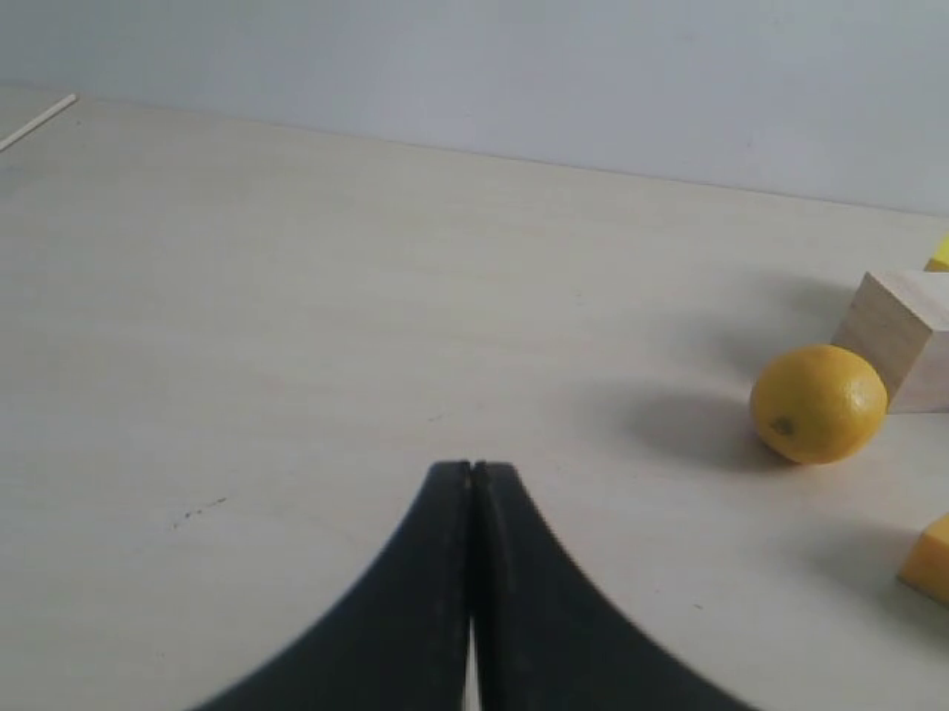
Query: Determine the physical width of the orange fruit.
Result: approx. 6.3cm
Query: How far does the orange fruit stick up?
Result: approx. 5.8cm
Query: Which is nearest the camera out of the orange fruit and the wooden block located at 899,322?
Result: the orange fruit
